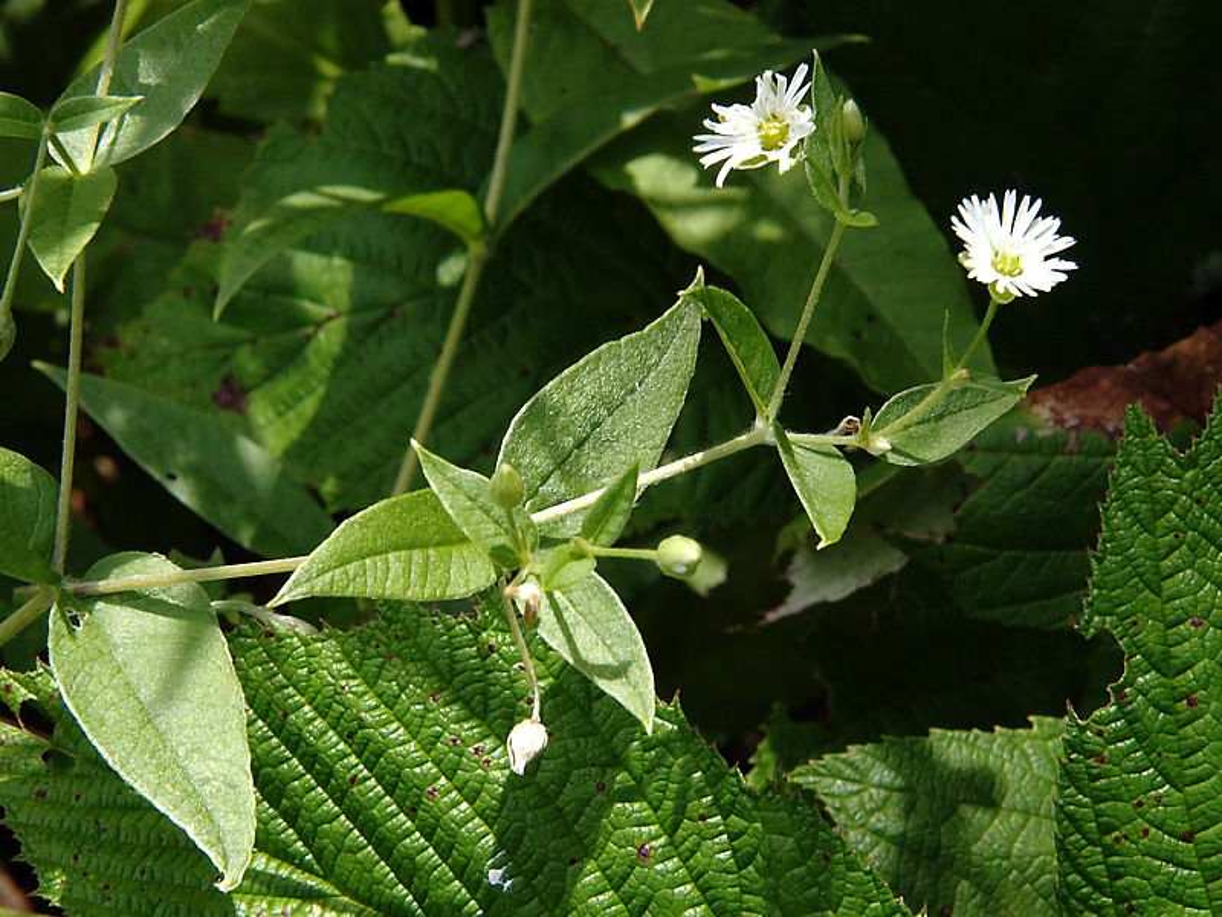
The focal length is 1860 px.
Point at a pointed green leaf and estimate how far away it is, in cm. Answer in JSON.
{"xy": [164, 703], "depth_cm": 17.1}
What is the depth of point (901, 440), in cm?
17.8
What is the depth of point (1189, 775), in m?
0.190
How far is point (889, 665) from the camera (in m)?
0.245
